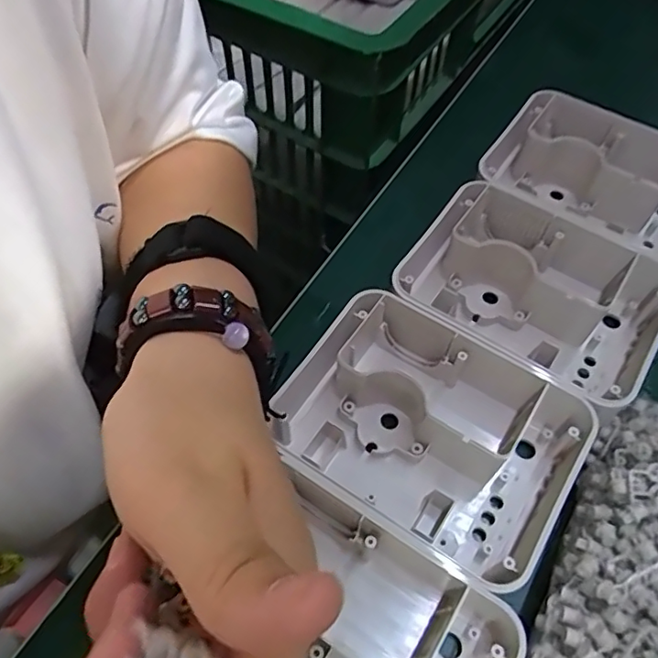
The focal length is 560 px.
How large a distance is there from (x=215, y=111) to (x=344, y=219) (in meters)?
0.208

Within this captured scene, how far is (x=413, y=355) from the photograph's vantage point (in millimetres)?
297

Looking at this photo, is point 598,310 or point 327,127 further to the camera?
point 327,127

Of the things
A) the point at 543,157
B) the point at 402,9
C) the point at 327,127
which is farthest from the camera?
the point at 402,9

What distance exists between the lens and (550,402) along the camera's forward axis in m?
0.264

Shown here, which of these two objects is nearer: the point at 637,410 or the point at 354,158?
the point at 637,410

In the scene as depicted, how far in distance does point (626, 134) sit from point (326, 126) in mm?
198

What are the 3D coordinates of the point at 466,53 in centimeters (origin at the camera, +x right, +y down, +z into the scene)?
(11.5, -22.8, 47.1)

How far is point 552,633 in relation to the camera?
0.213 meters

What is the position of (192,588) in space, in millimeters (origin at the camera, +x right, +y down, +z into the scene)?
(-26, 49, 103)

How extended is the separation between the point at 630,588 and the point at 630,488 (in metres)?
0.044

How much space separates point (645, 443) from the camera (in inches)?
9.70

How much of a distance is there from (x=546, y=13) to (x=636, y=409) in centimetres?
33.1

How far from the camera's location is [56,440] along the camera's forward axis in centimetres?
20.4

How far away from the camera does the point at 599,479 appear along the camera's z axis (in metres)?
0.246

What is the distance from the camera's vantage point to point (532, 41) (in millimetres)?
482

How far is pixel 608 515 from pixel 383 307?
13.5 centimetres

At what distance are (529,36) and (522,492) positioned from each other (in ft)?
1.304

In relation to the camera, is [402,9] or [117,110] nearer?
[117,110]

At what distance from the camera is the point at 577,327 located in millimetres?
293

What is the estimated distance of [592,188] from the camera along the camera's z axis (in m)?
0.348

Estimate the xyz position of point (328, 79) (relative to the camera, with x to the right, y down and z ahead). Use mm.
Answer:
(0, -160, 365)

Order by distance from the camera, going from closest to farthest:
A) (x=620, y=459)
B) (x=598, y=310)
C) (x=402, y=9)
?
(x=620, y=459) → (x=598, y=310) → (x=402, y=9)
